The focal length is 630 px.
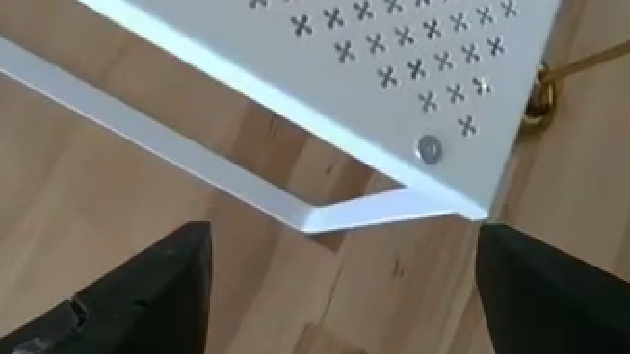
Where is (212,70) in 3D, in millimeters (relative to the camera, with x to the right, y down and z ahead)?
(-31, -33, 188)

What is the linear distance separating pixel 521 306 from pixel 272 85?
11.4 cm

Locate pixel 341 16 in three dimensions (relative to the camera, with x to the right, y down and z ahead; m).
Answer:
(0.008, -0.052, 0.199)

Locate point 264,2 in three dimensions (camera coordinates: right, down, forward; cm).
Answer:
(-1.5, -5.4, 18.9)

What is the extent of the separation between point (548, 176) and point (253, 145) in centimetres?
20.4

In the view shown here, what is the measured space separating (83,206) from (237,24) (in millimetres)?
171

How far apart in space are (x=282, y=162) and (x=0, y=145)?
0.15 m

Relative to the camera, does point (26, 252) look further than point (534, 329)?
Yes

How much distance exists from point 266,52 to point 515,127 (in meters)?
0.09

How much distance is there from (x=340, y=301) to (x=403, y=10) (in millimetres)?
197

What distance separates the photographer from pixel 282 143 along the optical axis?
0.36 meters

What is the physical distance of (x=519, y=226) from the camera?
41.0cm

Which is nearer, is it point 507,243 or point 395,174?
point 507,243

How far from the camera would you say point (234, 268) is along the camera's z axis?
0.34 m

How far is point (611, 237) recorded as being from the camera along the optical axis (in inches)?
17.19

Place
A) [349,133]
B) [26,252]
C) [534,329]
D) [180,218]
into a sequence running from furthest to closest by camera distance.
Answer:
1. [180,218]
2. [26,252]
3. [349,133]
4. [534,329]

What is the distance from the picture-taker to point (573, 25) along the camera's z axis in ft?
1.48

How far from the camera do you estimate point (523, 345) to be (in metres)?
0.09

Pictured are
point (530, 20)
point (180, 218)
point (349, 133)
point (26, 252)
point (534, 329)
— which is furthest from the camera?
point (180, 218)

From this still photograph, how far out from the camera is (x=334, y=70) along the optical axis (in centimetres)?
19.5

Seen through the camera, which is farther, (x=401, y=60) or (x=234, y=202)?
(x=234, y=202)

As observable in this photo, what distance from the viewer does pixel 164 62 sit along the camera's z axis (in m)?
0.34

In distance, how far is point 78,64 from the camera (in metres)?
0.32
